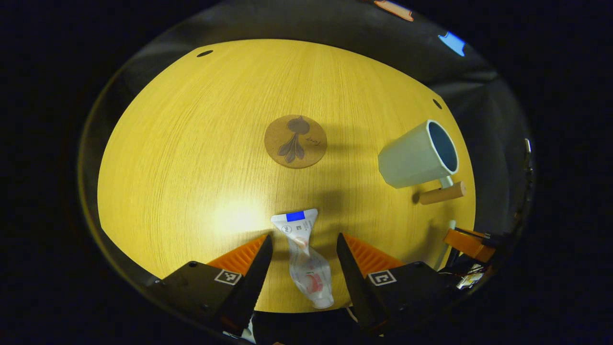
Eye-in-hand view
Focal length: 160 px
I want to know how far the spot at (243, 201) is from the camera. Use cm. Number only. 14.6
So how far away from us is the toothpaste at (303, 254) in this picture? Use cm. Number only. 12.3
Looking at this photo, what's the depth of the spot at (422, 169)? Use cm. Number only. 12.1
From the camera, how far is the yellow tabletop at (191, 143)? Use cm. Number only. 14.7
